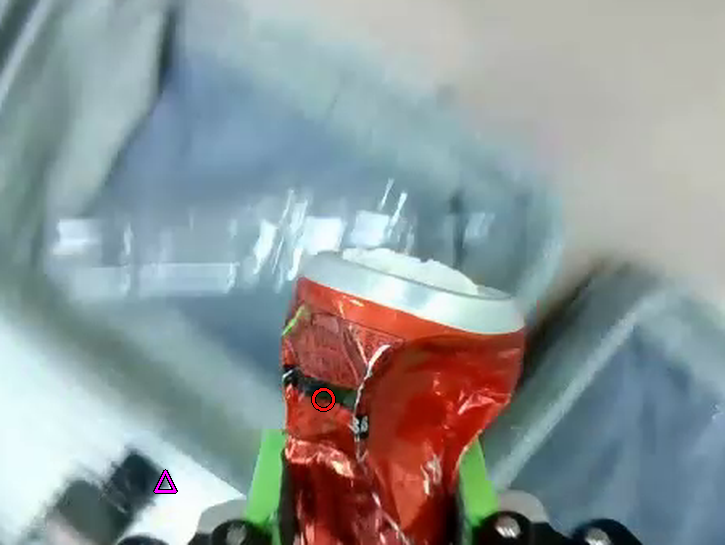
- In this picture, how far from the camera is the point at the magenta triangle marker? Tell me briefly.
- Roughly 54.0 cm.
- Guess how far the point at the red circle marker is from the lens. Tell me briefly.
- Around 12.6 cm.
